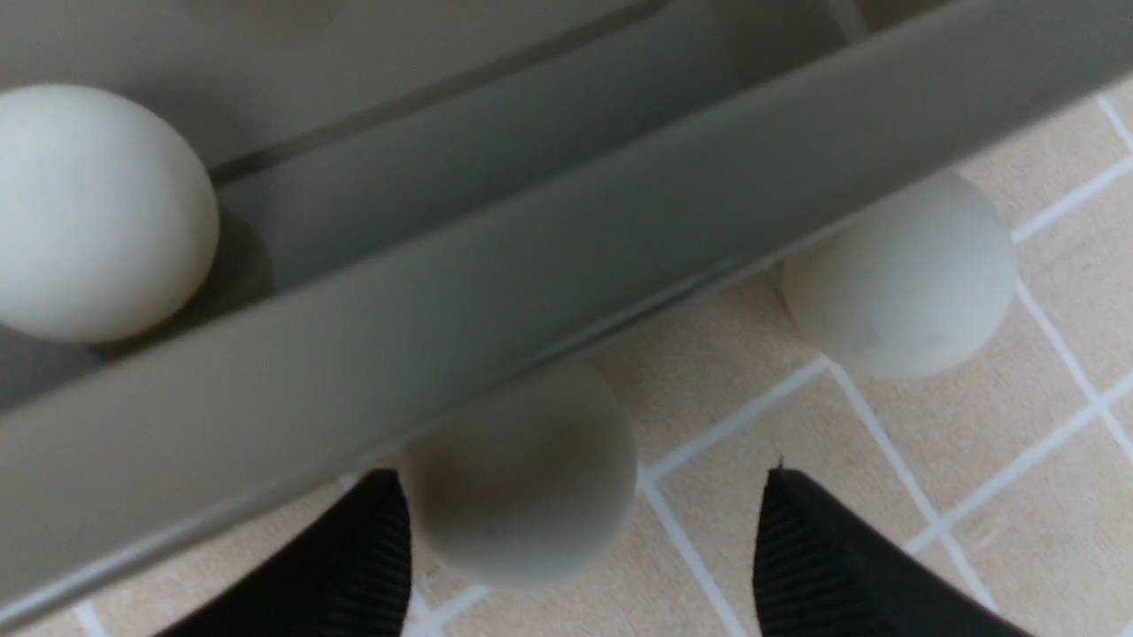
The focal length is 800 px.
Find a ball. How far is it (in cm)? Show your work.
Pixel: (108, 197)
Opposite edges: (109, 93), (109, 341)
Apparent span = 341 - 93 = 248 px
Physical span ≈ 3.7 cm
Distance from the camera = focal length * physical span / apparent span = 800 * 3.7 / 248 = 11.9 cm
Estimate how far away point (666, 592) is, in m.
0.154
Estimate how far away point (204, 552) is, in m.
0.142
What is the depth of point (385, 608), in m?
0.104
